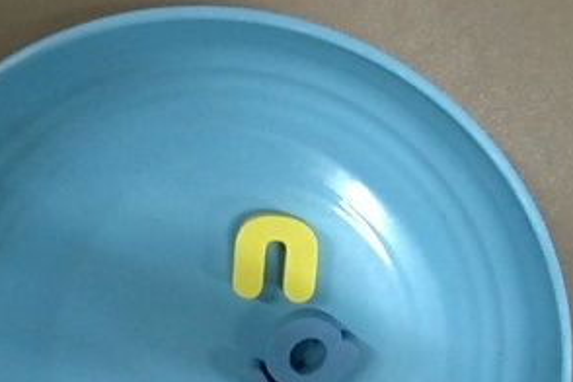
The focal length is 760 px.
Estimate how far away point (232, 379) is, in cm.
22.4
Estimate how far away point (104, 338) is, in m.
0.219
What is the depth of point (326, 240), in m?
0.215
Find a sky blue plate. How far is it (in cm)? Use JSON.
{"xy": [53, 340], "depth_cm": 21.8}
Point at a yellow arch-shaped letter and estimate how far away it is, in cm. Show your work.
Position in the image: (260, 232)
Endpoints: (234, 255), (317, 260)
Span in pixels = √((317 − 234)² + (260 − 255)²) = 83 px
Physical span ≈ 2.3 cm
Distance from the camera = focal length × physical span ÷ span in pixels = 760 × 2.3 ÷ 83 = 21.1 cm
